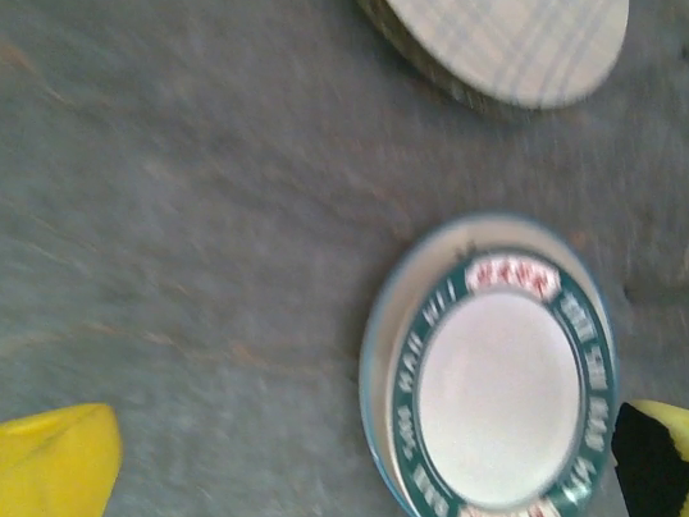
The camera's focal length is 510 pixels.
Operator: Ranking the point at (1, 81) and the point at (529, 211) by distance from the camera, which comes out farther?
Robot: The point at (529, 211) is the more distant one.
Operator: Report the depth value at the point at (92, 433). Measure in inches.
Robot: It's about 3.6 in away.
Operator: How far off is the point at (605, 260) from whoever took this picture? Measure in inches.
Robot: Its depth is about 15.6 in.
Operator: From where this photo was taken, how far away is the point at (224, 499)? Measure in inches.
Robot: 10.2 in or so.
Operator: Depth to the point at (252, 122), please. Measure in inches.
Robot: Depth: 11.1 in.
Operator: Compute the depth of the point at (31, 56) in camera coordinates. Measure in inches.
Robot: Roughly 9.4 in from the viewpoint.
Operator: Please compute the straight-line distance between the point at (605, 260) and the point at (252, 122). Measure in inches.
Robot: Just about 11.6 in.
